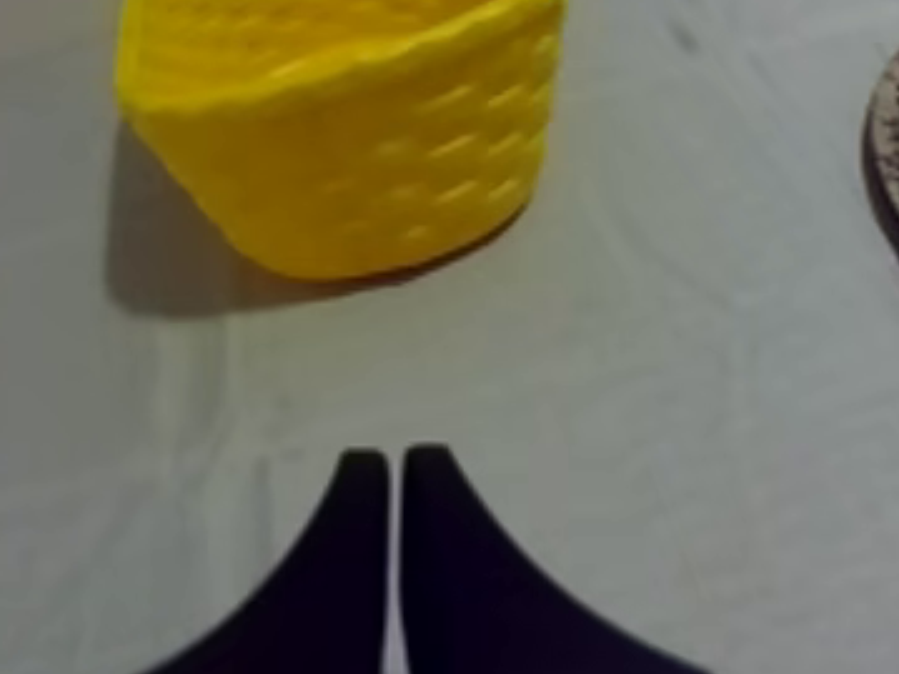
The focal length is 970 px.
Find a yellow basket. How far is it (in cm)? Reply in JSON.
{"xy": [341, 3], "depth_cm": 56.1}
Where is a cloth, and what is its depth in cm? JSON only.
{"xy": [750, 444], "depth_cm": 31.8}
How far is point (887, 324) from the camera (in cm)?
33.8
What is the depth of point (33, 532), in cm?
36.6
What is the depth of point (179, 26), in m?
0.50
